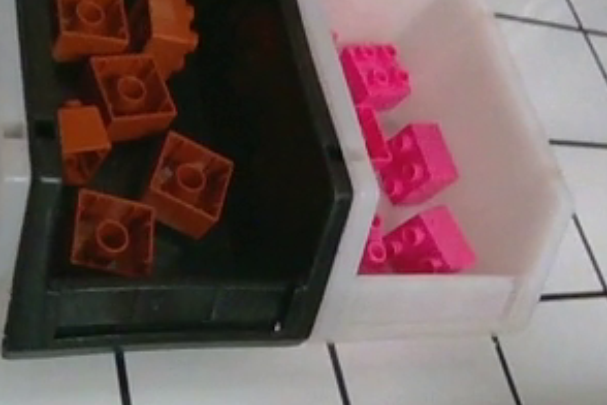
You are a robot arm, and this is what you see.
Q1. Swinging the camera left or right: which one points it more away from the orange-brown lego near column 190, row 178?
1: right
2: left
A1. 1

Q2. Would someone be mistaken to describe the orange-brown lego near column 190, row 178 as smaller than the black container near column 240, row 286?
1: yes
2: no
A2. 2

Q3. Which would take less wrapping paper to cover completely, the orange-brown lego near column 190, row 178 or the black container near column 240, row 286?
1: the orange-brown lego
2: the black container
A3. 1

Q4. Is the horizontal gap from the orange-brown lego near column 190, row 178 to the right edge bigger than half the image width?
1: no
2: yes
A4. 2

